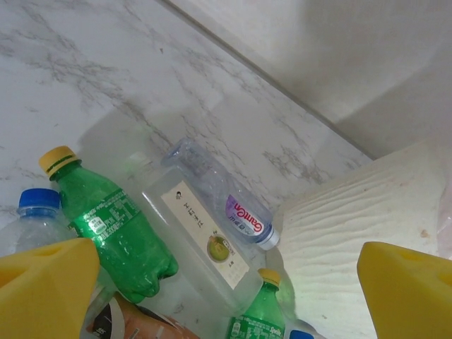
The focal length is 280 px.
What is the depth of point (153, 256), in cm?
25.4
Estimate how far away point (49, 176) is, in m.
0.25
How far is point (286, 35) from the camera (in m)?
0.50
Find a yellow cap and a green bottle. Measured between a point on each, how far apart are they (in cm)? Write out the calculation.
Yellow cap: pixel (60, 155), depth ≈ 25.1 cm
Green bottle: pixel (102, 213), depth ≈ 23.7 cm
Gap in the image plane ≈ 6.8 cm
Depth gap = 25.1 − 23.7 = 1.4 cm
Distance = √(gap in the image plane² + depth gap²) = √(6.8² + 1.4²) = 6.9 cm
